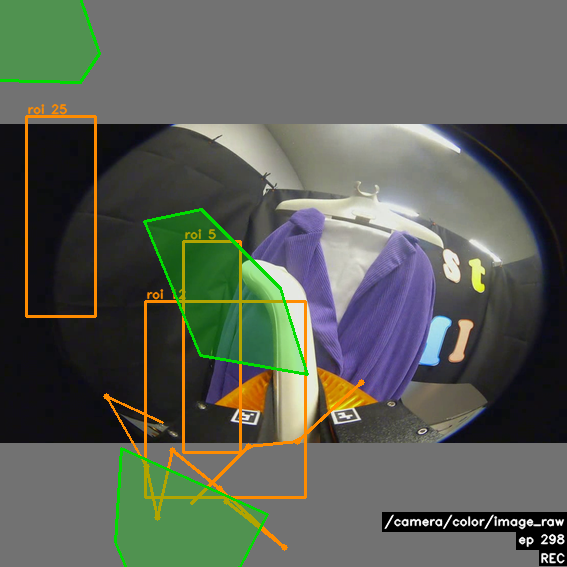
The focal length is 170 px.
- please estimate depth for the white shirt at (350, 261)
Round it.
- about 0.27 m
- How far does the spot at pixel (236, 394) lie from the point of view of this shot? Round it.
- about 0.08 m
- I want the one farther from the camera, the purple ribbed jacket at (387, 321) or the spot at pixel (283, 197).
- the spot at pixel (283, 197)
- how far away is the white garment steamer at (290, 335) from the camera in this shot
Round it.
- about 0.11 m
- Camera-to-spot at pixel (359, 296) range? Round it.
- about 0.23 m
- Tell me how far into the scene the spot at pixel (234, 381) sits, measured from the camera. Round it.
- about 0.25 m
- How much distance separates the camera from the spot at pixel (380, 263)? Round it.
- about 0.23 m
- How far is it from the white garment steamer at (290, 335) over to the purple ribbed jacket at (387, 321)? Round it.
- about 0.18 m
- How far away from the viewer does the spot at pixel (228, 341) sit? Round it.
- about 0.28 m
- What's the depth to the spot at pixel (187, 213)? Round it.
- about 0.62 m
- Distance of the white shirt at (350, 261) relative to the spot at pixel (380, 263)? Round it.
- about 0.05 m
